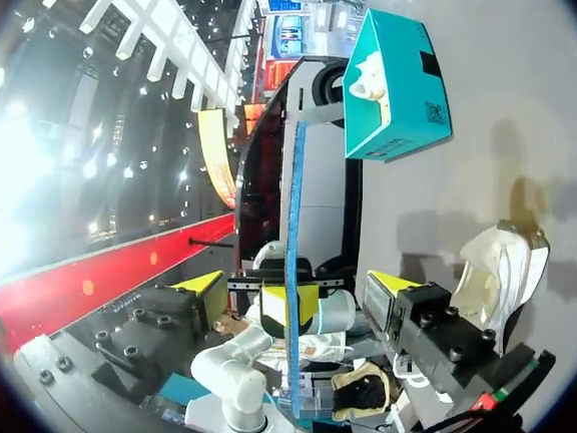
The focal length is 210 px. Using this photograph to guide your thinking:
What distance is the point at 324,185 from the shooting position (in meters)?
2.607

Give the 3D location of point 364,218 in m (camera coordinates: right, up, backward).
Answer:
(0.334, -0.010, -0.901)

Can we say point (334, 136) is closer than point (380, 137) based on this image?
No

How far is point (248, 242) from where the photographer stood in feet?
9.247

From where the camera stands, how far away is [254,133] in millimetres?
2578

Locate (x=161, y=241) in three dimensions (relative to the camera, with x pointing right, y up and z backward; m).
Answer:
(-3.835, -0.811, -5.606)

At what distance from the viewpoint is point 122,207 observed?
453.1cm

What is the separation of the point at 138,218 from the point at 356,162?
5.834 meters

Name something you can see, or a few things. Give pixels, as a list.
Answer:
- insole (509, 271)

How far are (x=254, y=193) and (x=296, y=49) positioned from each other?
5.963 meters

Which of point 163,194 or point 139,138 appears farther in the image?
point 163,194

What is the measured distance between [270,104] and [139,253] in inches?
204.72

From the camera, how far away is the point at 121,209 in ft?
14.770

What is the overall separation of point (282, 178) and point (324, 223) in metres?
0.758

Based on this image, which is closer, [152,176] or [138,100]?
[138,100]

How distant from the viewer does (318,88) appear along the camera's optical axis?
245.2cm

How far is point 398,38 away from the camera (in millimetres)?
268

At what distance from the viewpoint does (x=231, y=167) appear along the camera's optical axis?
656.6 cm
